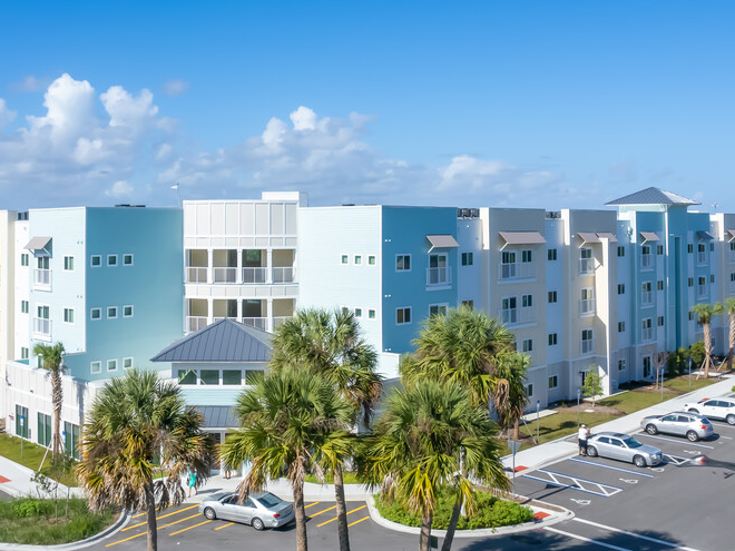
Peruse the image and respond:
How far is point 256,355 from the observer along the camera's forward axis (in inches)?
1399

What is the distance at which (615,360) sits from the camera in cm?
5552

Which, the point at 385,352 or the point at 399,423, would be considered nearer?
the point at 399,423

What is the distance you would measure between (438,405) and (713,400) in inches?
1416

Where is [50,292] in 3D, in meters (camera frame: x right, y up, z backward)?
(-17.73, -0.92, -40.88)

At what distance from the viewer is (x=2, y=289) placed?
145 feet

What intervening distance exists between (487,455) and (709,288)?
5644 cm

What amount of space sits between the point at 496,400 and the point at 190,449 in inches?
339

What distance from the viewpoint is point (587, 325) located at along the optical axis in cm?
5332

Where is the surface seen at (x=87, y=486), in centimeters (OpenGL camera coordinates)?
(-662, -502, -1723)

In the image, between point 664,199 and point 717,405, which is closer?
point 717,405

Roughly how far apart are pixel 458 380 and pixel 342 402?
16.9 feet

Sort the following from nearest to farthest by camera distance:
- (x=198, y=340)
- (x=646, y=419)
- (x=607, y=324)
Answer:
(x=198, y=340), (x=646, y=419), (x=607, y=324)

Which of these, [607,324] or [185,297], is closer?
[185,297]

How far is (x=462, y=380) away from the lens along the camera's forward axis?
21.7 metres

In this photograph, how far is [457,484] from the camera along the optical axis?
1724cm

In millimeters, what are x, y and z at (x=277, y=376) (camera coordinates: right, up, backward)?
(-2067, -2335, -17302)

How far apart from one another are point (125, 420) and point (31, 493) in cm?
1697

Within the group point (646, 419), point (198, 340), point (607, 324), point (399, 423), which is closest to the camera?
point (399, 423)

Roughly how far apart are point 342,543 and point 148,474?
20.7 ft

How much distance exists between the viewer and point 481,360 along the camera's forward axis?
22.1 metres

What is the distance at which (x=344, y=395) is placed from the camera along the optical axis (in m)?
23.3

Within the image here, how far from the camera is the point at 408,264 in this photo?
41.4 metres
